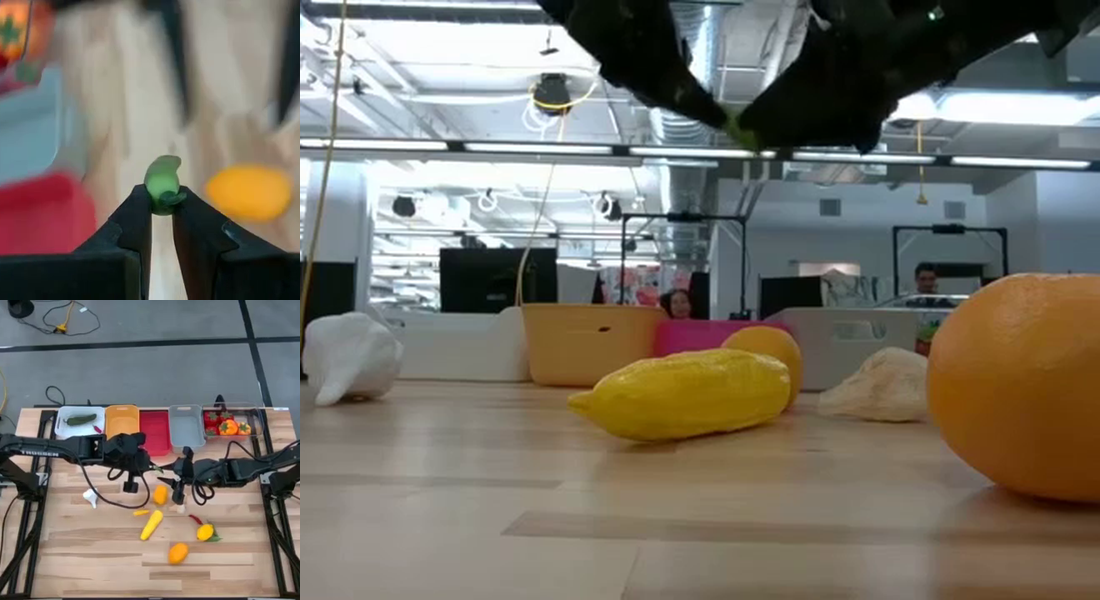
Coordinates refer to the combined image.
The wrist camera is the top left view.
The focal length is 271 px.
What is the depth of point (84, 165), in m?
0.346
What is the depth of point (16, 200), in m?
0.329
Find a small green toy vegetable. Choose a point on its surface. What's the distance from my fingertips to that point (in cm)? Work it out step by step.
Where the fingertips would meet: pixel (161, 200), depth ≈ 11.0 cm
Small green toy vegetable: pixel (163, 183), depth ≈ 9.9 cm
Ahead = object depth - fingertip depth = 9.9 - 11.0 = -1.1 cm
Right of the fingertips ≈ 0.0 cm
Down from the fingertips ≈ -0.8 cm
Distance = √(ahead² + right² + down²) = √((-1.1)² + 0.0² + (-0.8)²) = 1.4 cm
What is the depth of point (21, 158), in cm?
38.5
